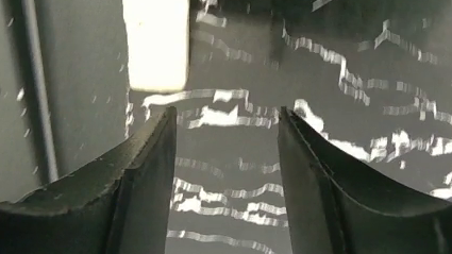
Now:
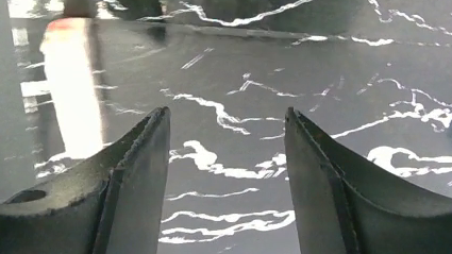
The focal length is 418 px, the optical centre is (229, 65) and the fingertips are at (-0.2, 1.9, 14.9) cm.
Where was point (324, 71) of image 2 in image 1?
out of view
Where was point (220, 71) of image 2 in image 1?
[355, 15]
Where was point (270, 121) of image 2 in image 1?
[398, 92]
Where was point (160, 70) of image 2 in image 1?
[281, 6]
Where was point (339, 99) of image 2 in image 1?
out of view
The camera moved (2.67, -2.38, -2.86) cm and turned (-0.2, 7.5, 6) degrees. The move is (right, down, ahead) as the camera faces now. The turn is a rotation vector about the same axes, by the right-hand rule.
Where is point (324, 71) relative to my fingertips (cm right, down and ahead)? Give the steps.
In image 1: out of view, so can't triangulate
Depth ≈ 18.9 cm
Right of the camera = (x − centre x) × depth ÷ focal length = (324 − 229) × 18.9 ÷ 418 = 4.3 cm
Down from the camera = (y − centre y) × depth ÷ focal length = (71 − 65) × 18.9 ÷ 418 = 0.3 cm
Offset = (right, down, depth) − fingertips = (4.3, 0.3, 18.9) − (-0.2, 1.9, 14.9) = (4.5, -1.6, 4.0) cm
Would closing now pinch that exact spot? no
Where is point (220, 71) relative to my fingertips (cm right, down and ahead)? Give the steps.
In image 1: (355, 15)
Lens distortion: small
Without the rotation = (355, 15) rotated by (0.2, -7.5, -6) degrees = (292, 5)
Parallax in x = 292 − 220 = 72 px
Pixels from centre = 292 − 229 = 63 px
Depth = (focal length × move right − pixels from centre × move ahead) ÷ parallax = (418 × 2.67 − 63 × (-2.86)) ÷ 72 = (1116.06 − (-180.18)) ÷ 72 = 1296.24 ÷ 72 = 18.0 cm
Right of the camera = (x − centre x) × depth ÷ focal length = (220 − 229) × 18.0 ÷ 418 = -0.4 cm
Down from the camera = (y − centre y) × depth ÷ focal length = (71 − 65) × 18.0 ÷ 418 = 0.3 cm
Offset = (right, down, depth) − fingertips = (-0.4, 0.3, 18.0) − (-0.2, 1.9, 14.9) = (-0.2, -1.6, 3.1) cm
Would closing now pinch that exact spot? no
